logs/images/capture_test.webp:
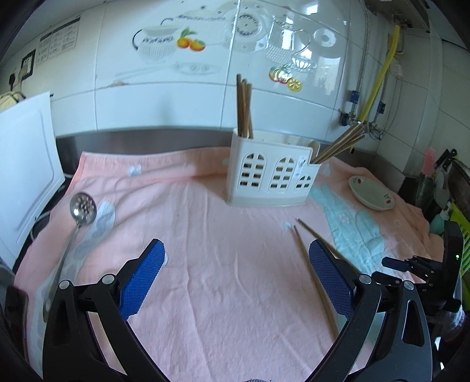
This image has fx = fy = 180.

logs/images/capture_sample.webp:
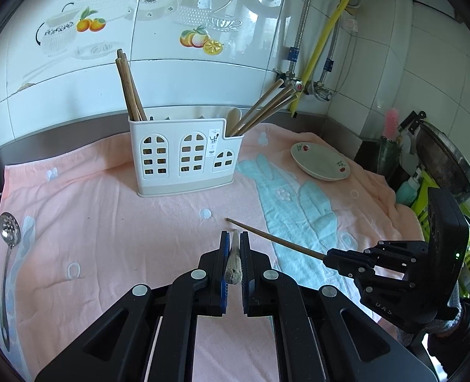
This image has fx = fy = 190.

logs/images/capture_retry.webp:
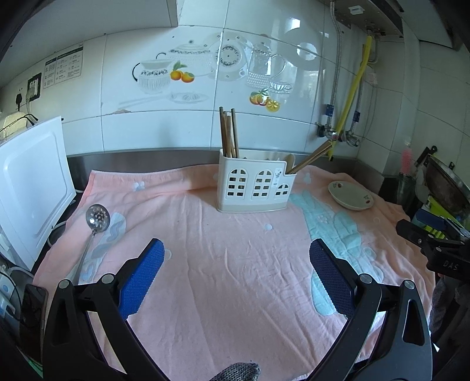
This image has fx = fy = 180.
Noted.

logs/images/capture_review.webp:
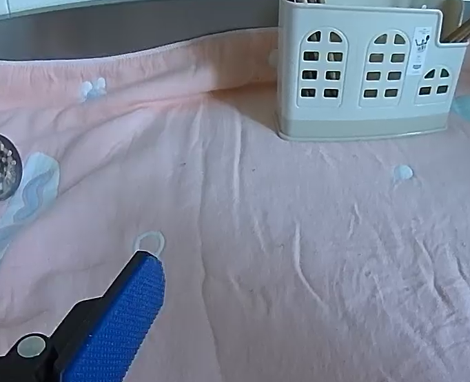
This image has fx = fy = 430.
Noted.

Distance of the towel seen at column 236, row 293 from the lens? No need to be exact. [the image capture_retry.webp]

about 26 centimetres

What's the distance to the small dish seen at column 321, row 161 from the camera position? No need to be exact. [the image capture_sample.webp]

about 52 centimetres

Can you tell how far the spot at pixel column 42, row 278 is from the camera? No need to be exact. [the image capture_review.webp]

about 30 centimetres

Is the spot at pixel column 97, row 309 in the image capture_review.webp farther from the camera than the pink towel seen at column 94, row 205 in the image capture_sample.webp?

no

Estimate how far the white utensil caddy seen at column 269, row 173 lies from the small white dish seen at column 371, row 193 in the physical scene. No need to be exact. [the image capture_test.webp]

about 43 centimetres

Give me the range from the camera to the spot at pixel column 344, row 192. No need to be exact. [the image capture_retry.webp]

about 59 centimetres

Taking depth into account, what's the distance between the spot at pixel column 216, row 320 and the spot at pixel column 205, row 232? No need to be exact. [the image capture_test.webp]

about 15 centimetres

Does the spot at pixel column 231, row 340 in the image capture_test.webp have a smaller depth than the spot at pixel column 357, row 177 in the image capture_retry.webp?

yes

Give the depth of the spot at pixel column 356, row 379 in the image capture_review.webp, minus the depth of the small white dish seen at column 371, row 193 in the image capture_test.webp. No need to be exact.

-26 centimetres

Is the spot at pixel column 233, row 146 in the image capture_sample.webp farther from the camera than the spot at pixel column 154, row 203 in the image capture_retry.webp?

no

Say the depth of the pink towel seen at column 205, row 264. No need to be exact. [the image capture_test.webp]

about 24 centimetres

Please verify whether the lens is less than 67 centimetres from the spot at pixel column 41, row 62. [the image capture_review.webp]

yes

